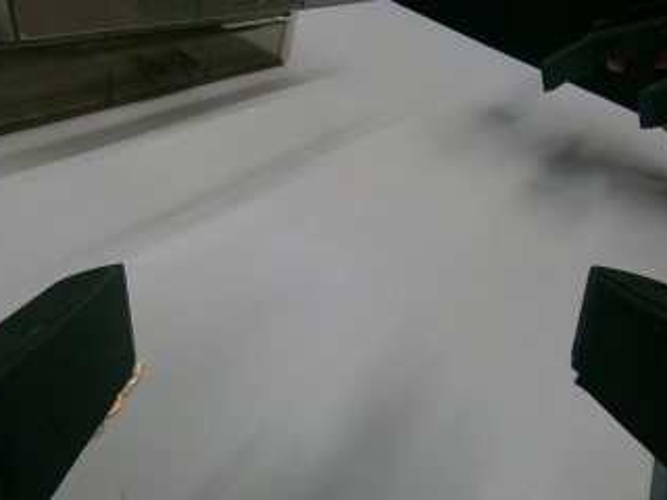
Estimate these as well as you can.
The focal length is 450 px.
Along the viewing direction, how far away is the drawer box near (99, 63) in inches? In this image, the depth of the drawer box near (99, 63) is roughly 9.0 inches.
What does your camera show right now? Dark gripper jaws are open over a mostly bare white surface, with a see-through drawer unit at the top left and part of another dark gripper-like object at the top right.
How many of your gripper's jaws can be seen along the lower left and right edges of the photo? There are two jaws, one on each side.
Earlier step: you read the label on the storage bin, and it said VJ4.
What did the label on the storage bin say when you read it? VJ4
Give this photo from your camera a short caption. Gripper jaws over a white tabletop
